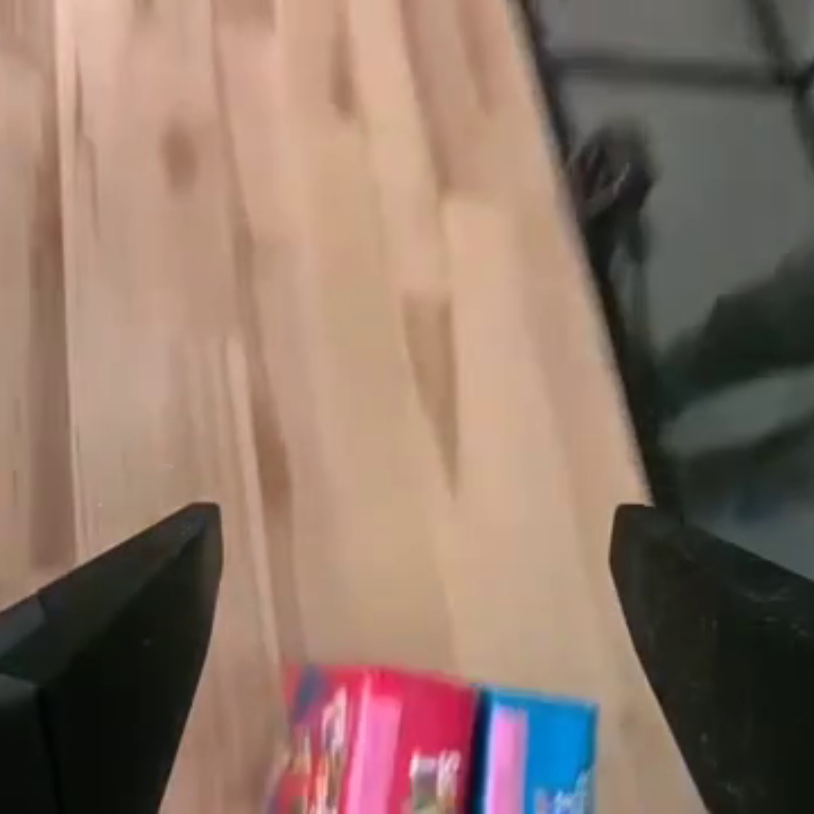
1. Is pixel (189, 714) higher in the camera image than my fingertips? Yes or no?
no
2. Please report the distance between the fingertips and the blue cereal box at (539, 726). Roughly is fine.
17 centimetres
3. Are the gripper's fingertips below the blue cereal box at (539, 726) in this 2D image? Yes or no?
no
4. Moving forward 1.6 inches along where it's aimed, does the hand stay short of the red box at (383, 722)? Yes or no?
yes
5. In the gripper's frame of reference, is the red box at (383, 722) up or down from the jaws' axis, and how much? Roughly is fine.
11 centimetres down
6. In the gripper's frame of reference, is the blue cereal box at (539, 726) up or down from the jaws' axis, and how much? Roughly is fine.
13 centimetres down
